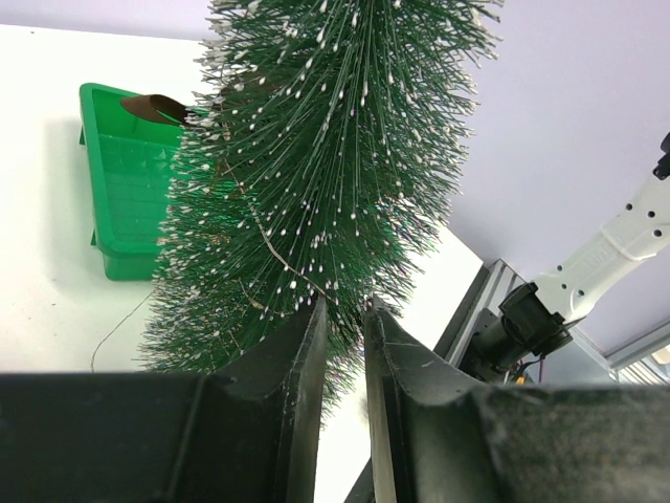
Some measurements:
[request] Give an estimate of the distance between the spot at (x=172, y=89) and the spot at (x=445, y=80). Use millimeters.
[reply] 625mm
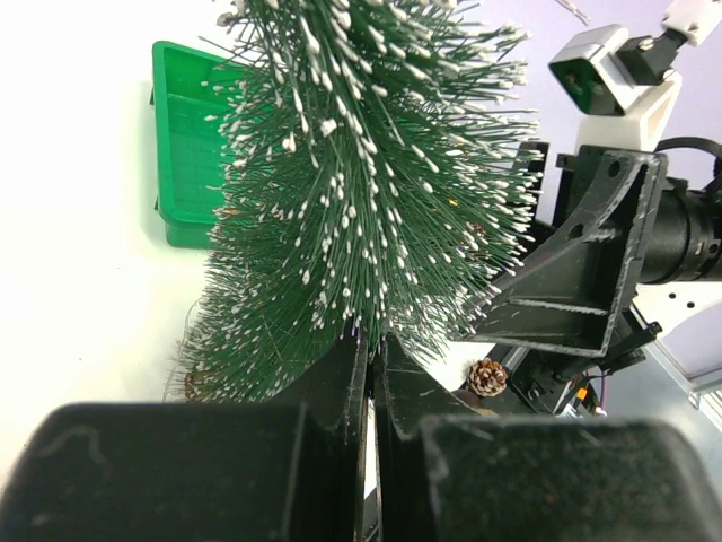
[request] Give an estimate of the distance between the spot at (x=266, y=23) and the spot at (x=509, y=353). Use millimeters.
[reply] 552mm
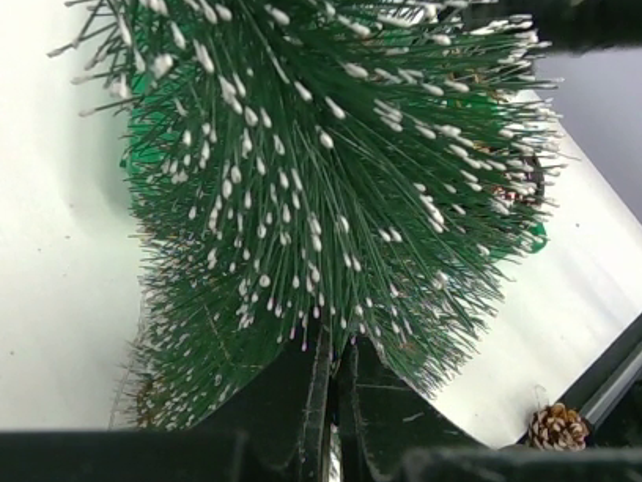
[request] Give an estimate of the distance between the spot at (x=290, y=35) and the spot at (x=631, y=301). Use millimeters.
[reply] 681mm
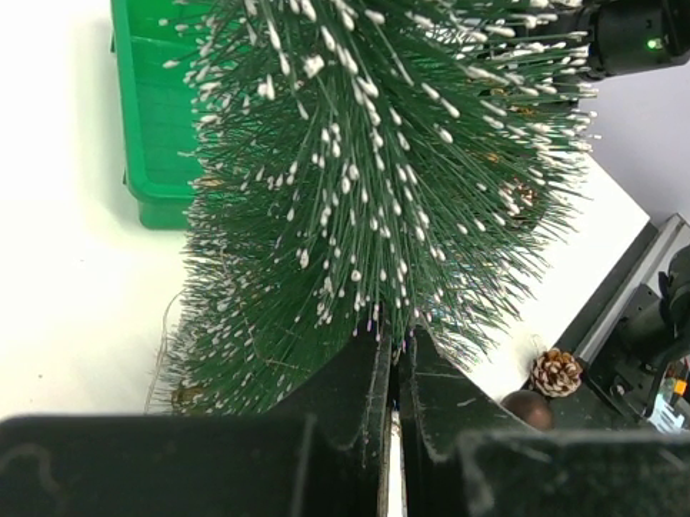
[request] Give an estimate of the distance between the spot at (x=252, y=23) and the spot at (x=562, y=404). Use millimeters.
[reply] 484mm
